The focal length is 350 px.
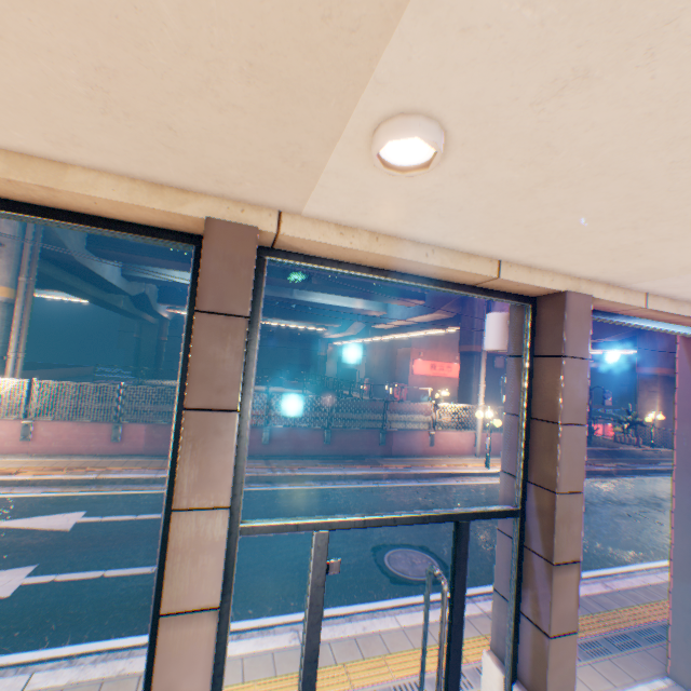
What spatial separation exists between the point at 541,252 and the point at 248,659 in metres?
5.19

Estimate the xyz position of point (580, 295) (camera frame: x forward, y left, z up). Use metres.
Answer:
(3.00, -2.04, 0.44)

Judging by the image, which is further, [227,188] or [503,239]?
[503,239]

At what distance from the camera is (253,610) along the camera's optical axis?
5.03m

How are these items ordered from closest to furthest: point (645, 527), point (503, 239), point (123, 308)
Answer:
point (503, 239) → point (645, 527) → point (123, 308)

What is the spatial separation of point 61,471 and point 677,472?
12.9 m

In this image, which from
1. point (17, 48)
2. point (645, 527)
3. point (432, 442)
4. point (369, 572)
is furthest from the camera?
point (432, 442)

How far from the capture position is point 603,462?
1627 centimetres

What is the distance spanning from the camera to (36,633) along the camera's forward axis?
14.2 feet

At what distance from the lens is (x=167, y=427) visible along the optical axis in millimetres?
11500

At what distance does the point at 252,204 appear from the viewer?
216cm

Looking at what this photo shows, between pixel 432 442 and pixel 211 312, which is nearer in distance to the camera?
pixel 211 312

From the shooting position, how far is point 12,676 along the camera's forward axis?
353 centimetres

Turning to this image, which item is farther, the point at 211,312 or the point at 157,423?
the point at 157,423

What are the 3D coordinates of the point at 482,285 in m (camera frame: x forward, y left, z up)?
(3.03, -1.20, 0.53)

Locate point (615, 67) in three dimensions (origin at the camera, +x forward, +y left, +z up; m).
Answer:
(1.03, -0.81, 0.83)

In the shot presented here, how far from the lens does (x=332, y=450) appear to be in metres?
13.3

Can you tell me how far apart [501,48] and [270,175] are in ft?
3.82

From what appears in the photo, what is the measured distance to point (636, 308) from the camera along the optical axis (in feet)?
11.0

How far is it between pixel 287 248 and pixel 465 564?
2.94 m

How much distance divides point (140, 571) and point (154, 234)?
601 cm

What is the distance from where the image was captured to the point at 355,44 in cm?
103

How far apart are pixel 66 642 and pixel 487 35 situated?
6.73m
